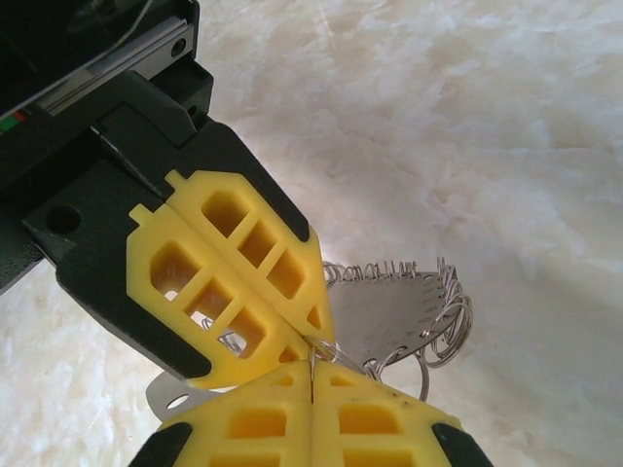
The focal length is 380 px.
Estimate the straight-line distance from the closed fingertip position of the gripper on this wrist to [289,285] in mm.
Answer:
28

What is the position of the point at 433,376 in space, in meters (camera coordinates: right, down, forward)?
(0.064, 0.072, 0.199)

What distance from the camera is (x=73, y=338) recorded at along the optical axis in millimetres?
311

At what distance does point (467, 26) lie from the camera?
0.323 meters

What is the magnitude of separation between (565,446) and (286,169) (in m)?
0.249

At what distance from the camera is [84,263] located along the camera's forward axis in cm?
7.5

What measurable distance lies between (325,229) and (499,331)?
0.127 meters

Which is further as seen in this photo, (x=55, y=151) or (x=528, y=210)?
(x=528, y=210)

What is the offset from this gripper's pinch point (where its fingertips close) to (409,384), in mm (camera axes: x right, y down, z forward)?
(51, 42, 108)

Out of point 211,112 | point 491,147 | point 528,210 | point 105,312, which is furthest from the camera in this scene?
point 211,112

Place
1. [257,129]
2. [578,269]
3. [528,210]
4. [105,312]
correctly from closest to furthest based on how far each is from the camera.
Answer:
[105,312] < [578,269] < [528,210] < [257,129]

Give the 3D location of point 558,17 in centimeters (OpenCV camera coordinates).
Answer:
(18.9, -16.9, 29.1)

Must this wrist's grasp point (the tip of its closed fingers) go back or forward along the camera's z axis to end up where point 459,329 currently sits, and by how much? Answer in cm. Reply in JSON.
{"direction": "forward", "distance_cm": 10.8}

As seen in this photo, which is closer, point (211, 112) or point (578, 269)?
point (578, 269)

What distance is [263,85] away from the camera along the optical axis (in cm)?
39.4

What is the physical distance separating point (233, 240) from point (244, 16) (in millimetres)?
492

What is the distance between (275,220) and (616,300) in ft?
0.602

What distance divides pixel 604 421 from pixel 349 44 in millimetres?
353

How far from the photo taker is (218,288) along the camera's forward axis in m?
0.092

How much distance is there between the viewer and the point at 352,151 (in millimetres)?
300

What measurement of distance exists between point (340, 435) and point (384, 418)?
0.014m

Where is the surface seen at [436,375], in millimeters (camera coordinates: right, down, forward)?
(65, 72, 199)

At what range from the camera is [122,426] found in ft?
0.826

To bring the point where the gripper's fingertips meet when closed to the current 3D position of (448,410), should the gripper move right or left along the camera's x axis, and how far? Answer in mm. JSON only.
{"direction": "right", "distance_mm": 67}

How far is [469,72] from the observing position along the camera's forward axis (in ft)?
0.973

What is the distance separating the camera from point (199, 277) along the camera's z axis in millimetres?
87

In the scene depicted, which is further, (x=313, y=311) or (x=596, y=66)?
(x=596, y=66)
